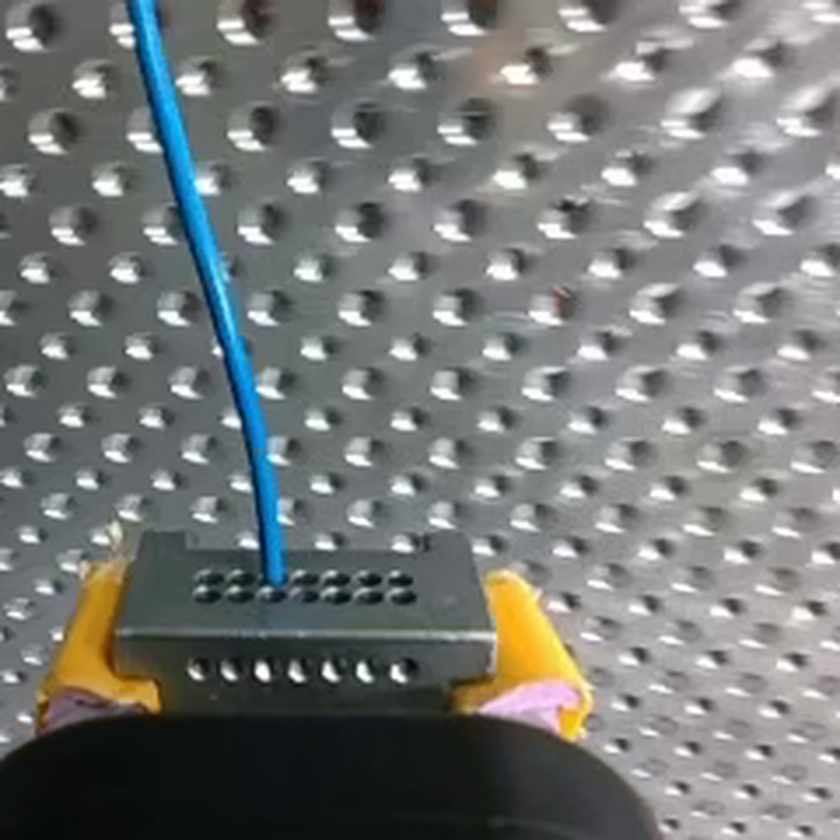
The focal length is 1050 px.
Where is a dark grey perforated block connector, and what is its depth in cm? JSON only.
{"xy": [362, 638], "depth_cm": 11.0}
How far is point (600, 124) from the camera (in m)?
0.20
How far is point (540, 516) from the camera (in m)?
0.26
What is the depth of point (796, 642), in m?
0.28
